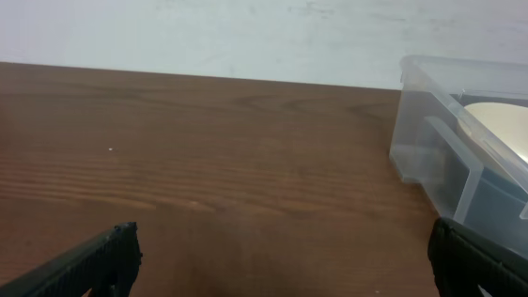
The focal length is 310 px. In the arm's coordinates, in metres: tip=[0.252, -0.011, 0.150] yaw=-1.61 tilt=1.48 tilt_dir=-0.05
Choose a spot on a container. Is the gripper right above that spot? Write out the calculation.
Container: pixel (488, 192)
Going straight down, the gripper lands: below the image
Error right in the image: about 0.175 m
Error up in the image: about 0.113 m
Image right, in the arm's axes = (cos(yaw), sin(yaw)) = (cos(-1.61), sin(-1.61)) = (-0.039, -0.999)
Image up, in the arm's axes = (-sin(yaw), cos(yaw)) = (0.999, -0.039)
Move = error right * image right + error up * image up = 0.175 * (-0.039, -0.999) + 0.113 * (0.999, -0.039) = (0.106, -0.179) m
Goal = tip + move = (0.252, -0.011) + (0.106, -0.179) = (0.358, -0.190) m
Length of the move = sqrt(0.106^2 + (-0.179)^2) = 0.208 m
Lined up (within 0.02 m)? 0.208 >= 0.02, so no
